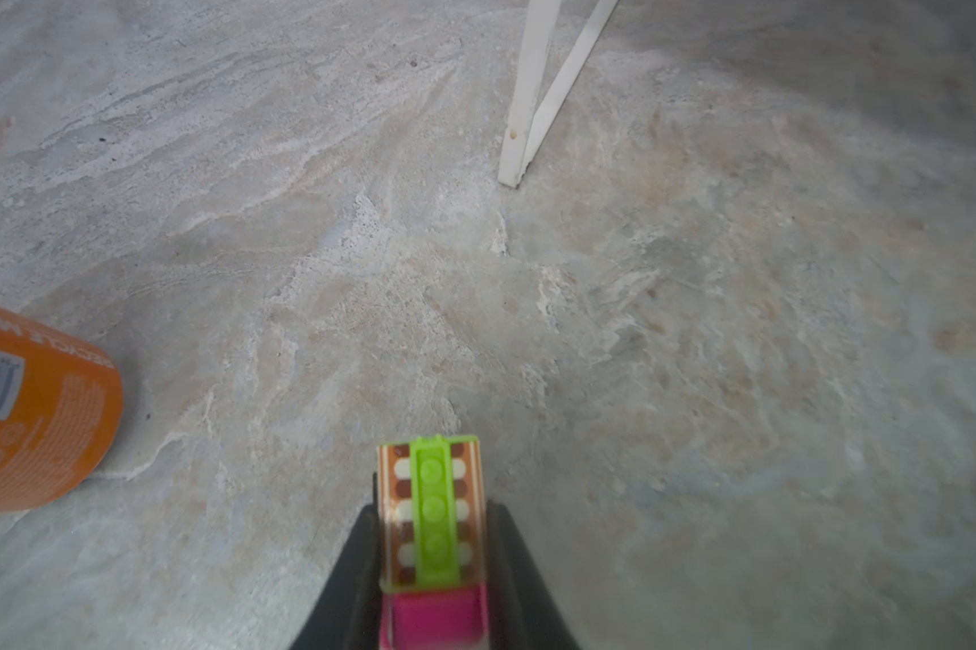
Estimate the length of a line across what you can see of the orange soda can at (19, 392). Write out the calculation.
Real size ≈ 6.7 cm
Edge pixels: (19, 315), (19, 510)
Size in pixels = 510 − 315 = 195 px
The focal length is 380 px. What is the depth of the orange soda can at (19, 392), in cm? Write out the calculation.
Distance = focal length × real size / size in pixels = 380 × 6.7 / 195 = 13.1 cm
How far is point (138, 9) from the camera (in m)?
0.288
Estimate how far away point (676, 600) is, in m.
0.144
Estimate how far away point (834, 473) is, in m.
0.159
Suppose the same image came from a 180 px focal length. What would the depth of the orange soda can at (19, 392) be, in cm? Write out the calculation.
Distance = focal length × real size / size in pixels = 180 × 6.7 / 195 = 6.2 cm
